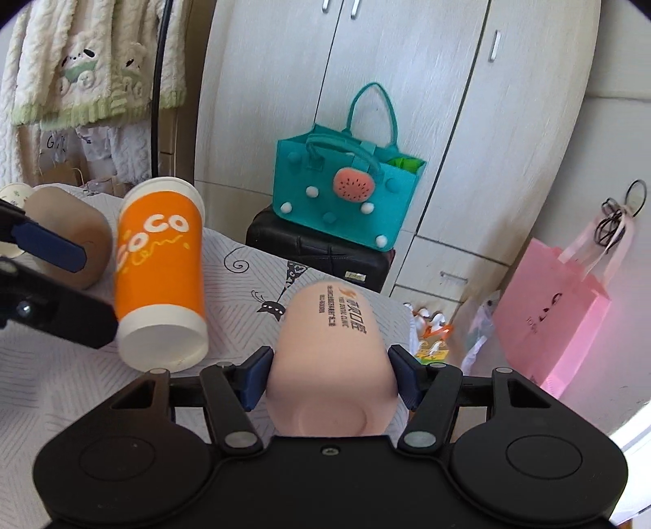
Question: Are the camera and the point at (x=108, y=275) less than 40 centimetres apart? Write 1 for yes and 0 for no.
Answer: 1

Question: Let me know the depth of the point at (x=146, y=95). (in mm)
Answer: 607 millimetres.

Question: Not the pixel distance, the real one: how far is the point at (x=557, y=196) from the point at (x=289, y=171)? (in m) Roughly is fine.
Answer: 0.74 metres.

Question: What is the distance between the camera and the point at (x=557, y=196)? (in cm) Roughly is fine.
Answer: 66 centimetres.

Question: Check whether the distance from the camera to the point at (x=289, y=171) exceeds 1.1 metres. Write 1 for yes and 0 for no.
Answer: 0

